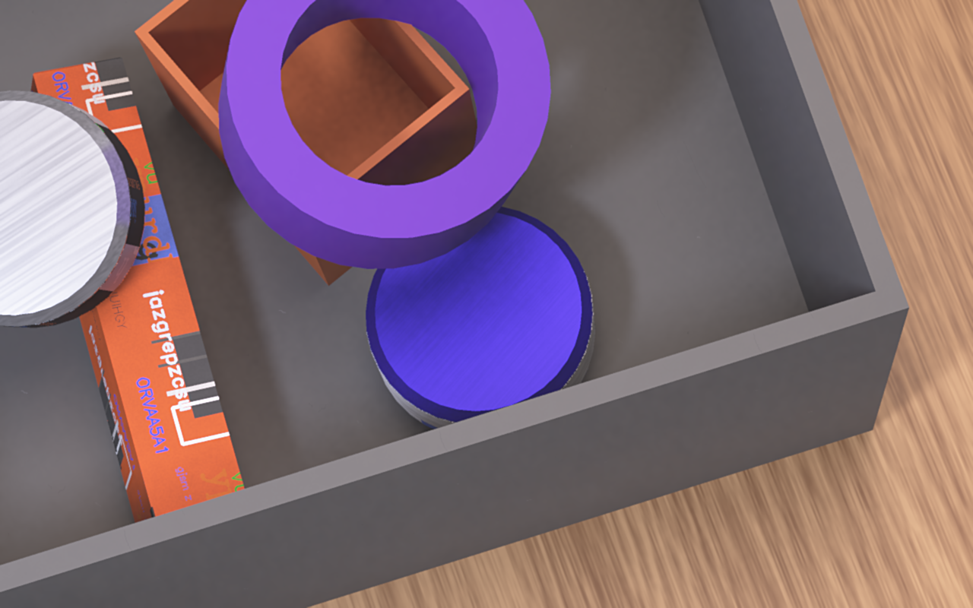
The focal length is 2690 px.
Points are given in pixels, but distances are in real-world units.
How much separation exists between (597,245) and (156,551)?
255 mm

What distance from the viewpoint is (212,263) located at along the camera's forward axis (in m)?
1.049

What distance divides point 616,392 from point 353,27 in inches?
10.77

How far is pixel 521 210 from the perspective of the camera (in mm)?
1046

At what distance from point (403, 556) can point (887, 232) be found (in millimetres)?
228

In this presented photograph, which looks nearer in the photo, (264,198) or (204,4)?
(264,198)

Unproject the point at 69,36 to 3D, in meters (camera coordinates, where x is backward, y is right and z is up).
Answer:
(-1.080, -0.167, 0.107)

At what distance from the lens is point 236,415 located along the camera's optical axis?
3.385ft

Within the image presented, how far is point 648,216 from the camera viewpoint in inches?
41.03

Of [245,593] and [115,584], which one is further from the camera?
[245,593]

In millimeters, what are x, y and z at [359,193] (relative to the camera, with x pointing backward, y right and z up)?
(-921, -43, 38)

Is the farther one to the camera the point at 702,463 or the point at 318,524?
the point at 702,463

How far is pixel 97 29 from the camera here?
1080 mm

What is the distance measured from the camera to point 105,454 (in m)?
1.031

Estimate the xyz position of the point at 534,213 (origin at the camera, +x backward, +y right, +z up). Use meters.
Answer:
(-1.046, 0.018, 0.035)

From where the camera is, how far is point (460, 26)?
959 mm

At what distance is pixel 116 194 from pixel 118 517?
0.445 feet

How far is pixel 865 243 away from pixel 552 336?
169 mm

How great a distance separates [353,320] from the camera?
1039 mm

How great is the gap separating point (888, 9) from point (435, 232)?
9.53 inches

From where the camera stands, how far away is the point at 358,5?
970mm
